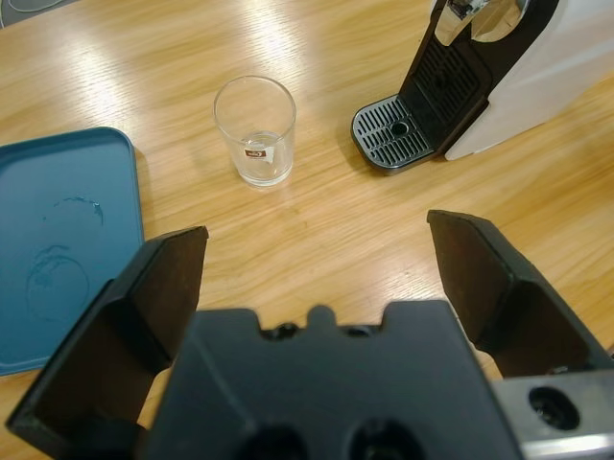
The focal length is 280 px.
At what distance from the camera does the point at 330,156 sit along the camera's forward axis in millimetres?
336

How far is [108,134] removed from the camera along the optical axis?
0.311m

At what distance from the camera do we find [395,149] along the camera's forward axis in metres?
0.315

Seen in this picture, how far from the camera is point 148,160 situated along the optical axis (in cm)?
31.6

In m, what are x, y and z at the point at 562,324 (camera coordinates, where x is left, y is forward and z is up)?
(-0.057, 0.064, -0.017)

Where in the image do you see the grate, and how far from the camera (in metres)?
(395, 134), 0.321 metres

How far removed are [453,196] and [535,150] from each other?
0.138 meters

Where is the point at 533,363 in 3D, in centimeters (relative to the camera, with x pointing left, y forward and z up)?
(-5.6, 7.2, -2.9)

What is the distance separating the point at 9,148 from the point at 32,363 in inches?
9.00

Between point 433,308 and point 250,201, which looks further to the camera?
point 250,201

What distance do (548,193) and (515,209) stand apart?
0.176 feet

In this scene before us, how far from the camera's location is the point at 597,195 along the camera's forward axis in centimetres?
35.3

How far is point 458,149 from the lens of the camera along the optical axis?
0.315m

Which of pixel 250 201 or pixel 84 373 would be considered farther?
pixel 250 201

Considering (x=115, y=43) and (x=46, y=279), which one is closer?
(x=46, y=279)

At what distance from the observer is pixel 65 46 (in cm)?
34.5

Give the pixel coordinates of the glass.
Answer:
(256, 129)

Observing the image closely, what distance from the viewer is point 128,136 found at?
0.321 m

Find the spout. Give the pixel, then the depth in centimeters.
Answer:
(477, 17), 18.9 centimeters

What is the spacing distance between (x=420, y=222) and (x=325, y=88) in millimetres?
206
